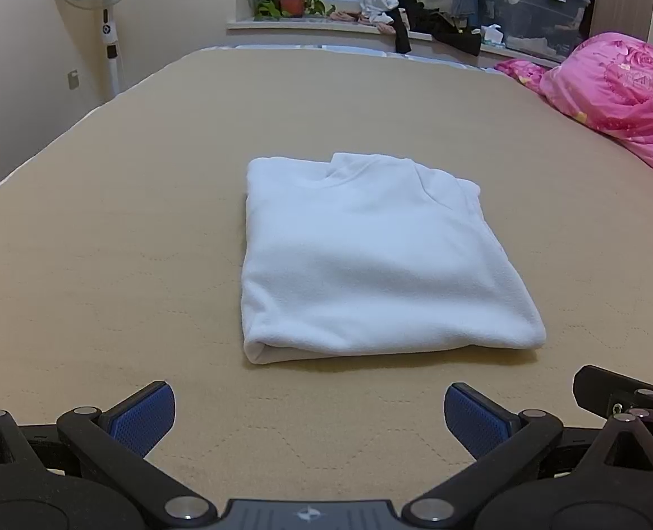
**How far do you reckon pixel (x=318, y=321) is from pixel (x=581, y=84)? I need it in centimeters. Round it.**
109

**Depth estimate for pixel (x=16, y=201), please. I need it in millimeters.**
462

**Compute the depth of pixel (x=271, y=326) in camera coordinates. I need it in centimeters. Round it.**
30

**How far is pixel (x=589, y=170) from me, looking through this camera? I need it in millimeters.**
670

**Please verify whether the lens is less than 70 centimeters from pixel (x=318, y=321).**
Yes.

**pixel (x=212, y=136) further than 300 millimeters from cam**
Yes.

